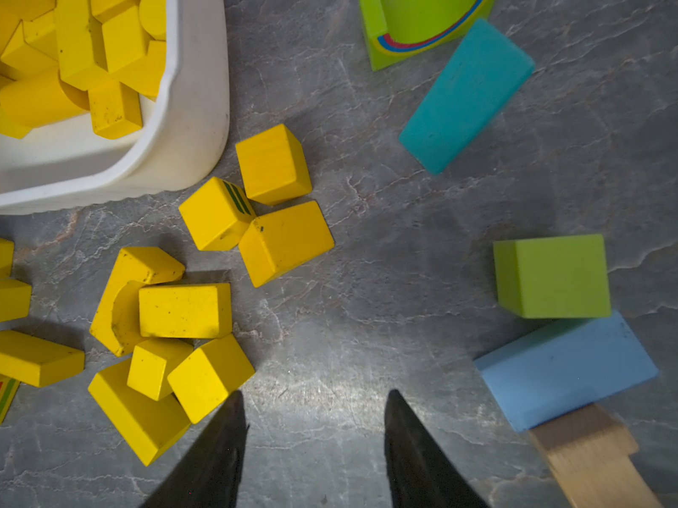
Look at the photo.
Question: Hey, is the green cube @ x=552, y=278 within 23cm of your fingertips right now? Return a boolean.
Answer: true

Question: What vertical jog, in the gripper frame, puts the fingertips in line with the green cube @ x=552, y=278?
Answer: 2.7cm up

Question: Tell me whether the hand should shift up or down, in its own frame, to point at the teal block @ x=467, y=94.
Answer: up

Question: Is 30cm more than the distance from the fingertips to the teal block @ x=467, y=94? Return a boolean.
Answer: true

